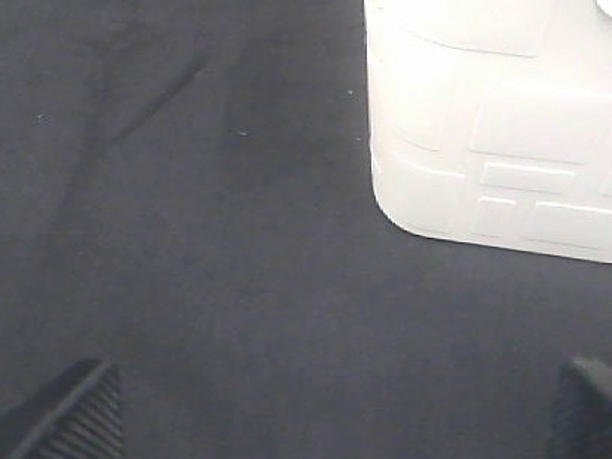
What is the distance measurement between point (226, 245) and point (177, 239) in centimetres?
2.5

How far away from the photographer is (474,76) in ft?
0.841

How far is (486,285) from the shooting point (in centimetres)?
35.3

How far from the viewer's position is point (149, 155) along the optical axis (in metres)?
0.401

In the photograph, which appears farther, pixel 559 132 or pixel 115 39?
pixel 115 39

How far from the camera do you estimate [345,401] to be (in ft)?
1.068

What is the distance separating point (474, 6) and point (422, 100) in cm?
5.4

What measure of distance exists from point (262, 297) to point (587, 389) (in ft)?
0.839

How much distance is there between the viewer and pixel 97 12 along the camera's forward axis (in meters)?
0.460

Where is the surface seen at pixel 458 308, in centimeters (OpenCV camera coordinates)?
(7.2, 3.7, 34.7)

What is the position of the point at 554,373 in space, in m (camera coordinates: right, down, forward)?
(0.111, 0.064, 0.329)

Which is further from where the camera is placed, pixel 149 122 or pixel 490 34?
pixel 149 122

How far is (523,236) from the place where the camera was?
0.347 metres

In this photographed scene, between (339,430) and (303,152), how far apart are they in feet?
0.495

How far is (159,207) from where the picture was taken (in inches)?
15.07

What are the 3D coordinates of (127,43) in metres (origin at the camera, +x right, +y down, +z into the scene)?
(-0.106, -0.110, 0.446)

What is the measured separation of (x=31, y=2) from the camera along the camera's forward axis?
0.466m

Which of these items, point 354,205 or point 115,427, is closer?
point 115,427

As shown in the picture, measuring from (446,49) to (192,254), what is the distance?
0.173 m

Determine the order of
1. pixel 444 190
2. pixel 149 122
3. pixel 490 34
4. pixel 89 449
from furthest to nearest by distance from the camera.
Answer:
pixel 149 122
pixel 444 190
pixel 490 34
pixel 89 449

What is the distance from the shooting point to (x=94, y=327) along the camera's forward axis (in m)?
0.348

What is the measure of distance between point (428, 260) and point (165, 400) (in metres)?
0.138

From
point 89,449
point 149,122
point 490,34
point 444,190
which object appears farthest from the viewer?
point 149,122
